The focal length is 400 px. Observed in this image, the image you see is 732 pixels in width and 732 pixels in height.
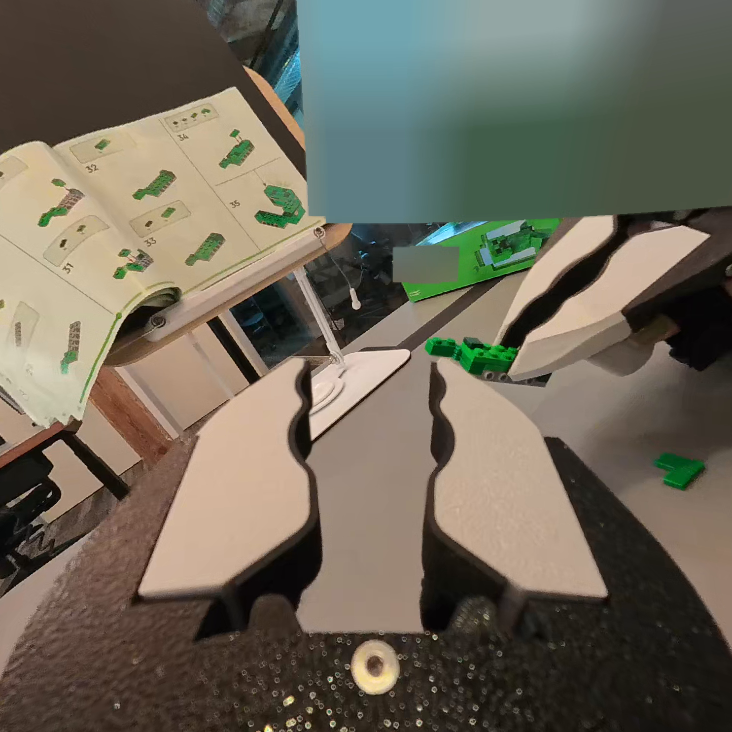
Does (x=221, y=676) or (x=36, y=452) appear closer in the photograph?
(x=221, y=676)

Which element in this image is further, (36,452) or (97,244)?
(36,452)

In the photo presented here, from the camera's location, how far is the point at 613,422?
218 millimetres

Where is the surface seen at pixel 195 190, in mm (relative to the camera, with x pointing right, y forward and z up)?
(-170, 414, 174)

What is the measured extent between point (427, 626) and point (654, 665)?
137 millimetres

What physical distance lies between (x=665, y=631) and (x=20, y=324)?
1.408ft

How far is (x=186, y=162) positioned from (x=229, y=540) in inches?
17.69

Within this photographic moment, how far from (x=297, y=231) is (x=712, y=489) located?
1.337 ft

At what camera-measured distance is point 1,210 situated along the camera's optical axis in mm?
331

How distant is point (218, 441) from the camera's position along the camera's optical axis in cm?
9.1

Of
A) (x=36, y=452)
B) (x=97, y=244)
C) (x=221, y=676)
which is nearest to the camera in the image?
(x=221, y=676)

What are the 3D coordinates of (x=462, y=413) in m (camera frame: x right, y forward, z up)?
(0.025, 0.100, -0.013)

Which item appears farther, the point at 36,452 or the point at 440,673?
the point at 36,452

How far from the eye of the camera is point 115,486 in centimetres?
168.3

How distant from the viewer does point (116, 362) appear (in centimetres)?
35.8

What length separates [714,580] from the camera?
13.0 centimetres

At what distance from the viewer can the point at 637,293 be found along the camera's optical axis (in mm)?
163

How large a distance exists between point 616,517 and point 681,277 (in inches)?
4.99

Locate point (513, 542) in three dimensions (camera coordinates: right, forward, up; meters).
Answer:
(0.026, 0.067, -0.031)

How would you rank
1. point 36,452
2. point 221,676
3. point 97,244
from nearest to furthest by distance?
point 221,676 < point 97,244 < point 36,452

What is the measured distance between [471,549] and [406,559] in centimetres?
15.6

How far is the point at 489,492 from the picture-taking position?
0.077 meters

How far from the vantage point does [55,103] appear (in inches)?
15.22
